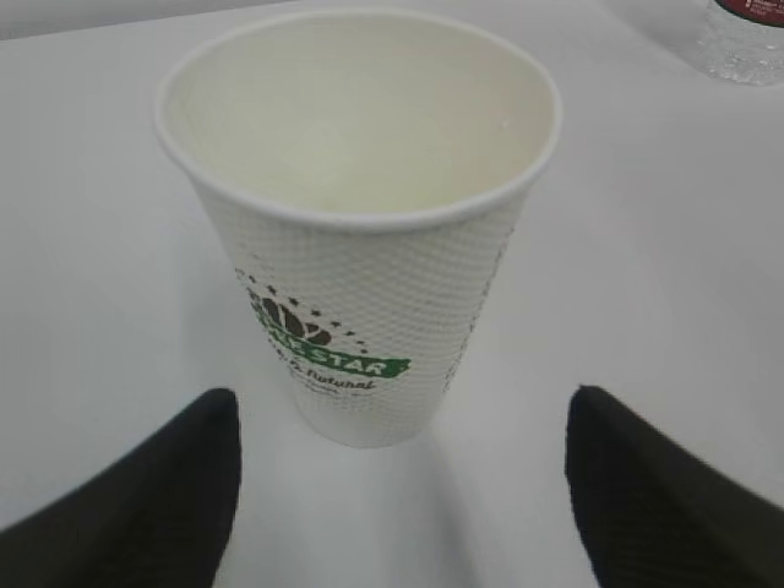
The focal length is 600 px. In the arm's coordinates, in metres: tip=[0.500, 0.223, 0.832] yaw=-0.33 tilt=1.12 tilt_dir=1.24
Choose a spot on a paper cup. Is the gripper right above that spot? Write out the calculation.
Paper cup: at (364, 232)
Where the gripper would land: (394, 569)
Error right in the image ≈ -0.009 m
Error up in the image ≈ 0.022 m
Image right, in the arm's axes = (cos(yaw), sin(yaw)) = (cos(-0.33), sin(-0.33)) = (0.946, -0.324)
Image up, in the arm's axes = (-sin(yaw), cos(yaw)) = (0.324, 0.946)
Move = error right × image right + error up × image up = -0.009 × (0.946, -0.324) + 0.022 × (0.324, 0.946) = (-0.001, 0.024) m
New position = tip + move = (0.500, 0.223) + (-0.001, 0.024) = (0.499, 0.247) m
Length of the move = √((-0.001)² + 0.024²) = 0.024 m
Lined up (within 0.02 m)? 0.024 ≥ 0.02, so no
